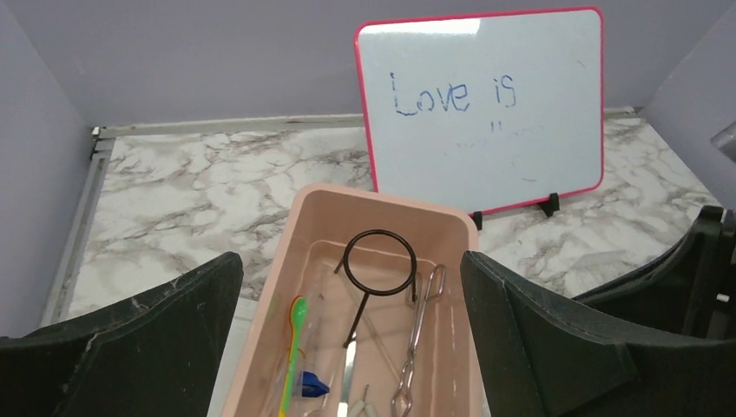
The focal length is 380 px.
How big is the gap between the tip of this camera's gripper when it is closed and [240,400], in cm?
23.0

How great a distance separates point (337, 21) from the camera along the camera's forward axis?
1.956 ft

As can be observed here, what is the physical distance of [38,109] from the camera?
531mm

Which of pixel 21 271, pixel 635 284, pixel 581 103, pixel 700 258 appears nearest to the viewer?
pixel 700 258

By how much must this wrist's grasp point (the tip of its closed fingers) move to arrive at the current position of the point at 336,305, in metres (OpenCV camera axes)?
(-0.041, 0.107, 0.361)

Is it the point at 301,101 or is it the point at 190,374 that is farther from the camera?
the point at 301,101

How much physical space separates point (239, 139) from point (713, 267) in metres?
0.649

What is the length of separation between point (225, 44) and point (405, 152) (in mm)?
337

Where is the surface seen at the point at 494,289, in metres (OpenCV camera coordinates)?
(0.037, 0.023, 0.112)

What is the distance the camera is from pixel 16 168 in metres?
0.478

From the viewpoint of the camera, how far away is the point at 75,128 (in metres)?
0.616

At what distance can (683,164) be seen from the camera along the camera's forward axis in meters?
0.783

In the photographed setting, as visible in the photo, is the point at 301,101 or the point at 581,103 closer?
the point at 581,103

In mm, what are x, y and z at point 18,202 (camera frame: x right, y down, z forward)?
(-449, -13, 473)

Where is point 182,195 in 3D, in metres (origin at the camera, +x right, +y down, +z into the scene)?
(-0.295, -0.026, 0.584)

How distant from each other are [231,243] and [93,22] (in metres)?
0.370

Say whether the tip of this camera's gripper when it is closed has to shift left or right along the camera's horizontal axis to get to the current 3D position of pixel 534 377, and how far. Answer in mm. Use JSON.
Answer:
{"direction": "right", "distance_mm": 45}

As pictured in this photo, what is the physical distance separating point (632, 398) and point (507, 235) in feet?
1.925

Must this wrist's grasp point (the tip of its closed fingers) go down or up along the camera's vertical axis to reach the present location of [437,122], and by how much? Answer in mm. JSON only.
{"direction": "up", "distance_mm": 152}

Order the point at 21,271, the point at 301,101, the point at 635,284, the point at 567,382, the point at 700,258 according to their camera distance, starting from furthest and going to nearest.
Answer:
1. the point at 301,101
2. the point at 21,271
3. the point at 635,284
4. the point at 700,258
5. the point at 567,382

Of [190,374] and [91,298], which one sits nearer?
[190,374]

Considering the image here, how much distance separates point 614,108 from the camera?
2.895 ft

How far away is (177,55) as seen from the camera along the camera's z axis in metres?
0.590

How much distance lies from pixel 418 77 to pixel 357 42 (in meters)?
0.100

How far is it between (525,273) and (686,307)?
36.1cm

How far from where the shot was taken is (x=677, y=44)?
0.771 m

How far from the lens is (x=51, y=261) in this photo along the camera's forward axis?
1.697 feet
